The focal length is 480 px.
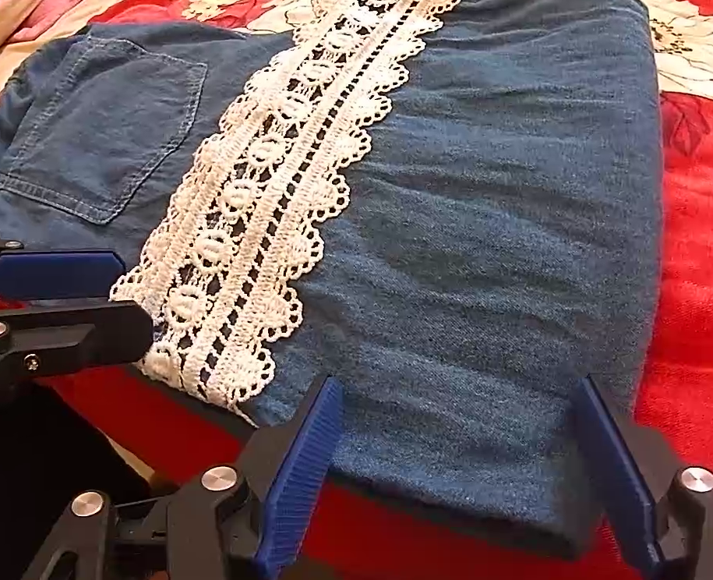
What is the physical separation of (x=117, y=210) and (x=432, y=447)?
157mm

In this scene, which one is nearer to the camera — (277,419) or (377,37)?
(277,419)

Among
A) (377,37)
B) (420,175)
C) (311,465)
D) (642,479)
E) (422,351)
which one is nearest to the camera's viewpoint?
(642,479)

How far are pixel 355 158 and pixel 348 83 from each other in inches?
1.49

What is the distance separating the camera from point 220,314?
5.35 inches

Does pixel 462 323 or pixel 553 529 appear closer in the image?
pixel 553 529

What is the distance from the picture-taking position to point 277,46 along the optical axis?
0.705 ft

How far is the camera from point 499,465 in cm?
9.9

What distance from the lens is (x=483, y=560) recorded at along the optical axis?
10.5 centimetres

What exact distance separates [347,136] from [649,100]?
4.15 inches

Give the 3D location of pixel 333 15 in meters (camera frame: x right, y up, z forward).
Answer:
(-0.015, 0.118, 0.184)

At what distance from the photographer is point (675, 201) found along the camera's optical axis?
129 millimetres

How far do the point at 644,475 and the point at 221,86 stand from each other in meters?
0.221

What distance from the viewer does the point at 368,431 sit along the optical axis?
0.115 metres

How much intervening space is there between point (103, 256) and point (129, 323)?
0.049 m

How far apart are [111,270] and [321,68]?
0.362 ft

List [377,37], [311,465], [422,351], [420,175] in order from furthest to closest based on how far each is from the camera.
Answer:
[377,37], [420,175], [422,351], [311,465]

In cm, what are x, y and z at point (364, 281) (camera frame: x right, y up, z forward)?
(0.2, 0.2, 13.1)

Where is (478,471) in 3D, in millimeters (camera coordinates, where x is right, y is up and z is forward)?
(26, -41, 100)

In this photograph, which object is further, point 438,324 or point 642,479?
point 438,324

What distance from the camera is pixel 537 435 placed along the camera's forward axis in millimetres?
100

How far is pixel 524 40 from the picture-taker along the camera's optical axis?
0.537 ft

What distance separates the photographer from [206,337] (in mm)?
134
